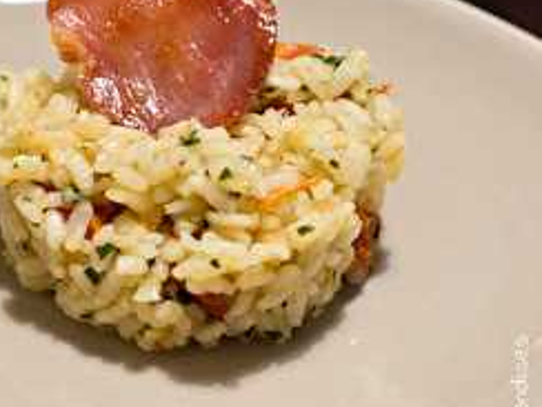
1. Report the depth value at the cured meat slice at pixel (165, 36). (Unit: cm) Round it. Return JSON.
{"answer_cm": 52}
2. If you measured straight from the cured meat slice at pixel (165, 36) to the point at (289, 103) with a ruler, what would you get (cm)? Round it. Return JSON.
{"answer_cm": 3}
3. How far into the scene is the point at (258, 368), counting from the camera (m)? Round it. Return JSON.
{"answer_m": 0.49}
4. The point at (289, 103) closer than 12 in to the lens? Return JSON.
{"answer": false}
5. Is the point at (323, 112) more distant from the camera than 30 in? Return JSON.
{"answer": false}
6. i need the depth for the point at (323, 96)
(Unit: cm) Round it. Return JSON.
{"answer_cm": 51}
